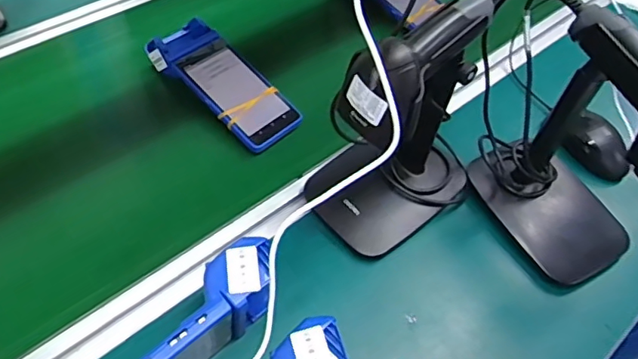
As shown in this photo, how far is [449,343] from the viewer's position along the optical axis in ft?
1.68

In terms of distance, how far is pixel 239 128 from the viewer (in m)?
0.62

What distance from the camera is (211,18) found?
1.05m

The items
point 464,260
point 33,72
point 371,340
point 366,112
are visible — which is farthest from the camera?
point 33,72

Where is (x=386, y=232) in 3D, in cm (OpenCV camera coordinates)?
(7.1, 5.4, 55.5)

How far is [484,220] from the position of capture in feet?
1.93

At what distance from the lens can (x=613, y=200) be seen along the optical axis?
0.61 metres

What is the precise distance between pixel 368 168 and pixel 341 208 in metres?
0.21

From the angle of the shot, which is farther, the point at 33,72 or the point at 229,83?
the point at 33,72

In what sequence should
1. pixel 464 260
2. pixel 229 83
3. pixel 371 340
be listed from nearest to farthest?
pixel 371 340
pixel 464 260
pixel 229 83

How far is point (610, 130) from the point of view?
25.70 inches

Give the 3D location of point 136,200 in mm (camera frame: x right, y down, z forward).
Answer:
(-364, 41, 1043)

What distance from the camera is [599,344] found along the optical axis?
1.729 feet

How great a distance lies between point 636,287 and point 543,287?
9.2 centimetres

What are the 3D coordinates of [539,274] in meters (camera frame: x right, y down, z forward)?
(0.229, 0.098, 0.559)

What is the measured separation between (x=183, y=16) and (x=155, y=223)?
1.376ft

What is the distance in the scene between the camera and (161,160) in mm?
1016

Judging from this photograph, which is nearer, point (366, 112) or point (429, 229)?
point (366, 112)

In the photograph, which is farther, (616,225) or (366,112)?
(616,225)

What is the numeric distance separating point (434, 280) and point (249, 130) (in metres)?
0.27

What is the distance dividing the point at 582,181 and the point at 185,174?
705 mm

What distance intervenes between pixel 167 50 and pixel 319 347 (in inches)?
16.88

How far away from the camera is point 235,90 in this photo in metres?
0.66
